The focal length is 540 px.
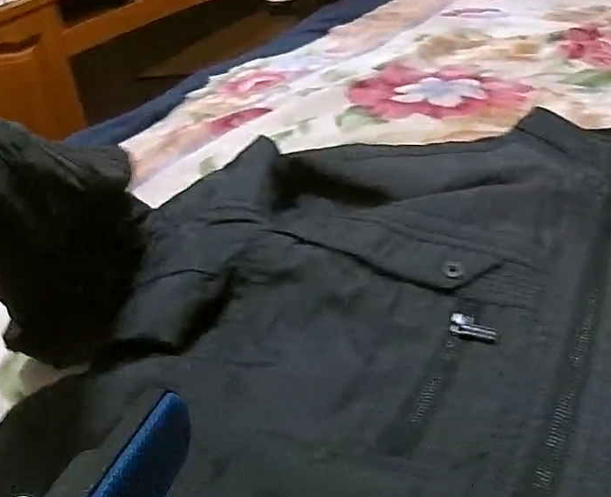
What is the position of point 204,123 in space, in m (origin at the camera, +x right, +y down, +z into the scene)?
(-0.126, -0.148, 0.663)

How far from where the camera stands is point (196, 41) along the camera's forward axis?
1590 mm

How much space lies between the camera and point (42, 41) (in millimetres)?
1093

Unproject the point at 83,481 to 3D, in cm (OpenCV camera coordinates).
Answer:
(-3.8, 3.7, 8.1)

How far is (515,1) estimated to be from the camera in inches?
39.11

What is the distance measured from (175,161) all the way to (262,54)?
457 millimetres

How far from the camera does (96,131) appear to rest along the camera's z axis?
2.421 feet

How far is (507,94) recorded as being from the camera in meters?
0.56

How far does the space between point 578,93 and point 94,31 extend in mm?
1113

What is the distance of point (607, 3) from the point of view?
916 mm

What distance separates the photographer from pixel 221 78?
0.84m

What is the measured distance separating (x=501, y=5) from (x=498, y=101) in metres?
0.54

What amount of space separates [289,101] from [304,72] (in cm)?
12.5

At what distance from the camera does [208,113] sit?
27.41 inches

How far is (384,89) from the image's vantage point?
64.5cm

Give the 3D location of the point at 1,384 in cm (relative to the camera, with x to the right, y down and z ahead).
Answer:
(-19.6, 8.5, 31.0)
